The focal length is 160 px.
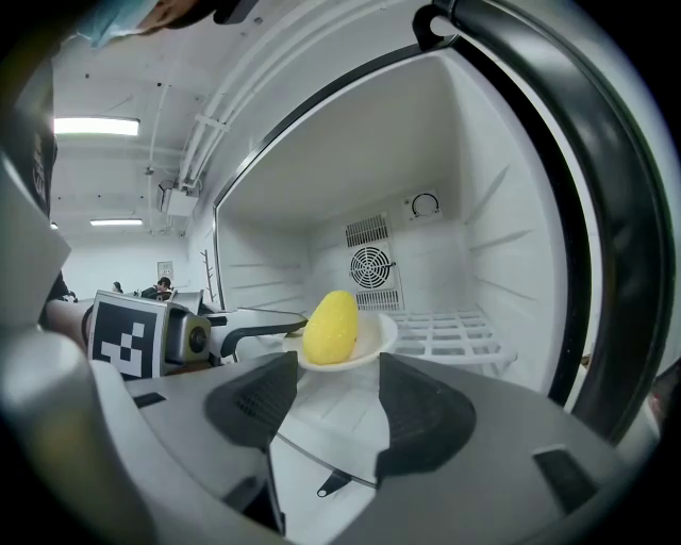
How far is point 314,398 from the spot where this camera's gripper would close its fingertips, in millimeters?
276

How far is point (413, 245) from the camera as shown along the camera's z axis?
0.269 metres

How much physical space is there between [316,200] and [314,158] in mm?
110

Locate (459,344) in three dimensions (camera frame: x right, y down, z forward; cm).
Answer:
(11.3, 6.4, 12.0)

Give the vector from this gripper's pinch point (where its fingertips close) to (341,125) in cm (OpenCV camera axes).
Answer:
(1.2, -20.2, 2.0)

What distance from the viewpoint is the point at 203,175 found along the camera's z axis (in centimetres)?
226.8

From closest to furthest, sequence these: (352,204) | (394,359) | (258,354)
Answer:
1. (394,359)
2. (258,354)
3. (352,204)

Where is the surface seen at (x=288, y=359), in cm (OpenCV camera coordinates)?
(-3.2, 5.6, 9.8)

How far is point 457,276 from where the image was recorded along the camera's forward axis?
0.232 meters

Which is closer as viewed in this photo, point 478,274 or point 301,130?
point 301,130

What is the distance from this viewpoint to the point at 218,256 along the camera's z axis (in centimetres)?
24.7

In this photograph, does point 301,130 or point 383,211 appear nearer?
point 301,130

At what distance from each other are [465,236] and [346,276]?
238 mm

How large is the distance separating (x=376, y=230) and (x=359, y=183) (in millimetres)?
97

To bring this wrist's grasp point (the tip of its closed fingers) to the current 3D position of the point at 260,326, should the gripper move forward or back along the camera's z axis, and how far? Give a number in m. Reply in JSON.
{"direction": "forward", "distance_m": 0.038}

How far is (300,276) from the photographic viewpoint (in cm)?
39.5

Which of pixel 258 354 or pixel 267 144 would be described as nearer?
pixel 267 144

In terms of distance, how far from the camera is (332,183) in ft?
0.766

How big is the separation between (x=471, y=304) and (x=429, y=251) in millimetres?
113

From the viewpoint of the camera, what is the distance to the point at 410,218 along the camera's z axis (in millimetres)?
266

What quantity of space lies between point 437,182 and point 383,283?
207 mm

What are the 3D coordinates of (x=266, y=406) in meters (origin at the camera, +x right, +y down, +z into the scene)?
(-0.038, 0.072, 0.070)

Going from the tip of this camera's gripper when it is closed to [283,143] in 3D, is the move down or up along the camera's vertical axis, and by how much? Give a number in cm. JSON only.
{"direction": "up", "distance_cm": 19.6}

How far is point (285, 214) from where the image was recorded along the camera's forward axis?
1.018 ft

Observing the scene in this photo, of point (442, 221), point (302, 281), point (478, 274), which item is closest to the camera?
point (478, 274)

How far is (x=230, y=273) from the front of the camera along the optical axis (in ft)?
0.846

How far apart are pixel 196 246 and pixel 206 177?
1433 millimetres
